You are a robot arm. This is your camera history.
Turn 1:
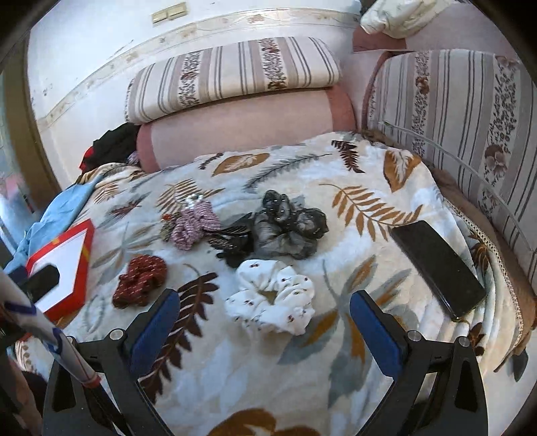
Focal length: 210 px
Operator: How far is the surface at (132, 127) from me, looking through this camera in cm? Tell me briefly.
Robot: Roughly 68.3 cm.
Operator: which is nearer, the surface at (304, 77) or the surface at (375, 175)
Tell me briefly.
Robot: The surface at (375, 175), I think.
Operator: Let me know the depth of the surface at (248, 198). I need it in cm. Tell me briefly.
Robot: The depth is 37.7 cm.
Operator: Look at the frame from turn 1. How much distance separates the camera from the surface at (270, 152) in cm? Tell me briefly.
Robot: I'd estimate 55.6 cm.
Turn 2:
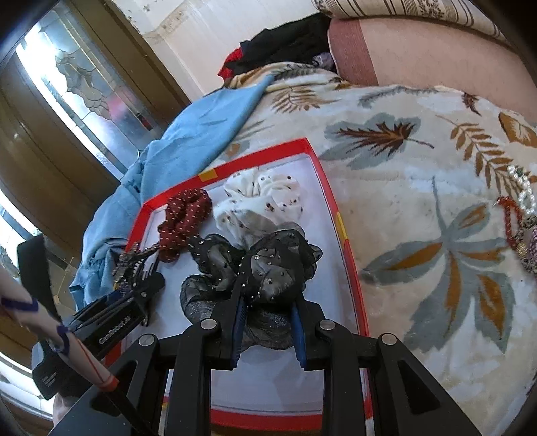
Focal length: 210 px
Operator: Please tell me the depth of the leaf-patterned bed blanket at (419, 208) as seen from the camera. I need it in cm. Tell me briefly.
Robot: About 14.5 cm from the camera.
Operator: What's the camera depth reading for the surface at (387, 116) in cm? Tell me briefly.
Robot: That's 23.4 cm.
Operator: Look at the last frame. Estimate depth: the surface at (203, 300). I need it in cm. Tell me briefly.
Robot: Maybe 12.8 cm.
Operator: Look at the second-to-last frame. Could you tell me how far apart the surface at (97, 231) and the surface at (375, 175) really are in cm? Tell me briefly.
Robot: 65.2 cm
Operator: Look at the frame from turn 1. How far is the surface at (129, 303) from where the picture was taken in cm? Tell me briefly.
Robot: Maybe 21.4 cm.
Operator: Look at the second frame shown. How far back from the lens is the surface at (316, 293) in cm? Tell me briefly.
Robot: Maybe 14.6 cm.
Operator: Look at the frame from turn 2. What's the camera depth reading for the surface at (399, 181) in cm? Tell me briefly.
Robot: Roughly 16.9 cm.
